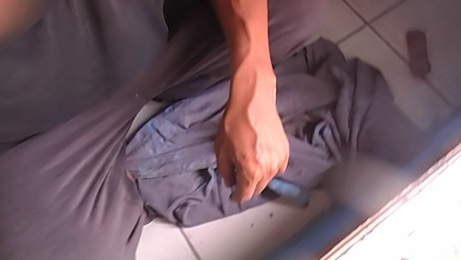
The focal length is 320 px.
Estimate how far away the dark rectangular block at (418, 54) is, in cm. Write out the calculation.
Edges: (413, 30), (422, 78)
True span ≈ 11.0 cm
Apparent span = √((422 - 413)² + (78 - 30)²) = 49 px
Depth = focal length × true span / apparent span = 320 × 11.0 / 49 = 71.8 cm
